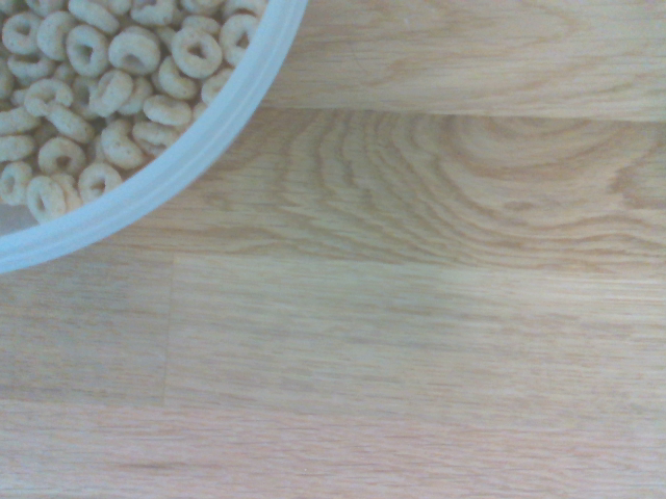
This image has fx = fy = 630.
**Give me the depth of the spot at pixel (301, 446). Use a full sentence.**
Along the camera's viewing axis, the spot at pixel (301, 446) is 20.1 centimeters out.

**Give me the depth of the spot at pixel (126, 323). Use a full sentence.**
Along the camera's viewing axis, the spot at pixel (126, 323) is 20.6 centimeters out.

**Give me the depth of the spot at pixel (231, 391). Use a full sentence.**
Along the camera's viewing axis, the spot at pixel (231, 391) is 20.3 centimeters out.

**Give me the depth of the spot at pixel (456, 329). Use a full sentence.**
Along the camera's viewing axis, the spot at pixel (456, 329) is 20.2 centimeters out.

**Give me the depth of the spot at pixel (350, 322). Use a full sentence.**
Along the camera's viewing axis, the spot at pixel (350, 322) is 20.3 centimeters out.

